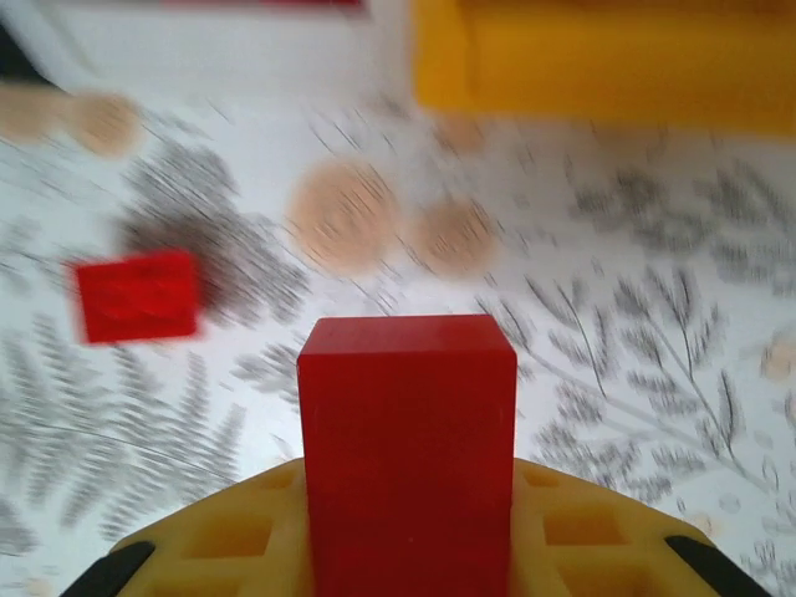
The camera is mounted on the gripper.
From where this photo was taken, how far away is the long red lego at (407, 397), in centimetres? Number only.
6.7
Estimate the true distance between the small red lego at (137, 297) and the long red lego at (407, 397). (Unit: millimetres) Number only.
146
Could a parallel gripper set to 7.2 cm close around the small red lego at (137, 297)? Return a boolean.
True
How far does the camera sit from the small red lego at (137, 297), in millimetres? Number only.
175
